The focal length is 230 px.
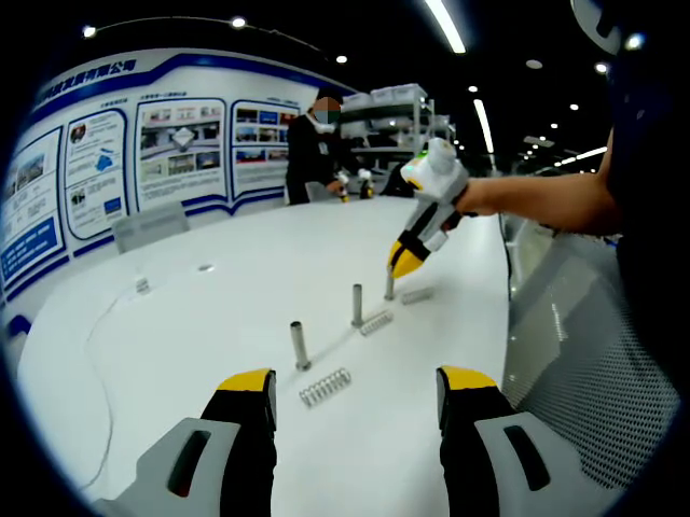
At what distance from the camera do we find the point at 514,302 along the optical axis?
331mm

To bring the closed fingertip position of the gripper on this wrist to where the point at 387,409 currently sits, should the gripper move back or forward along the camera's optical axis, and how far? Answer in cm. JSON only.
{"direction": "forward", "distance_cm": 6.1}

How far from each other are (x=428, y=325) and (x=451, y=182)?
19.1 centimetres

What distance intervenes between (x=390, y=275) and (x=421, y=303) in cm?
6.8

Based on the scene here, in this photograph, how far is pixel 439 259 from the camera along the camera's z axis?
516 millimetres

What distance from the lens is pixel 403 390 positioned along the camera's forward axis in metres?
0.20

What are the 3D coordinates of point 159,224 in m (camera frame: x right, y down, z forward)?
(-0.884, -0.183, 0.765)

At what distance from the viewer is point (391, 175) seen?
7.706 feet

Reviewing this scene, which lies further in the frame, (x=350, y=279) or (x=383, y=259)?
(x=383, y=259)

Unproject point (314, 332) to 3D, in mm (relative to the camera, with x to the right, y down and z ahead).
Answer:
(-48, 87, 282)

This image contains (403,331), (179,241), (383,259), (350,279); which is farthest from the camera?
(179,241)

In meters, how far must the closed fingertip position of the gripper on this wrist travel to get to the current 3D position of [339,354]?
0.14

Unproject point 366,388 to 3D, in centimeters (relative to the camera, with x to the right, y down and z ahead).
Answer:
(1.4, 12.2, 20.1)

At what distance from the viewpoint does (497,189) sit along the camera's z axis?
0.26m

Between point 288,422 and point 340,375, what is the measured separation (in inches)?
2.84

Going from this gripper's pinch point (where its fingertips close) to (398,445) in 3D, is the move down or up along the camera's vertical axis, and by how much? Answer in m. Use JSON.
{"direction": "down", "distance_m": 0.089}

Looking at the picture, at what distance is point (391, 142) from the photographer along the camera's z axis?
2330 mm

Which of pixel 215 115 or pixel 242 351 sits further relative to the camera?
pixel 215 115

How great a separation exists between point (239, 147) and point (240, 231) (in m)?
1.69

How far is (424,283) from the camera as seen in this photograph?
40.4 cm

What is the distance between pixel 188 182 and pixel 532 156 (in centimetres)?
540.9

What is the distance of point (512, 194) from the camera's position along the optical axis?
0.832 ft

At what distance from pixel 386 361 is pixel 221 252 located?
1.772 ft

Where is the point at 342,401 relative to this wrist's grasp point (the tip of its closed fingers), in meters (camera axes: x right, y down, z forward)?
(-0.012, 0.069, 0.071)

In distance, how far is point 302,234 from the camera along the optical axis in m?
0.72

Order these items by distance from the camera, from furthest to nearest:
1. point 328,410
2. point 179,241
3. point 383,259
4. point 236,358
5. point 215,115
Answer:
point 215,115, point 179,241, point 383,259, point 236,358, point 328,410

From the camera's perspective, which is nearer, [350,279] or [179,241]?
[350,279]
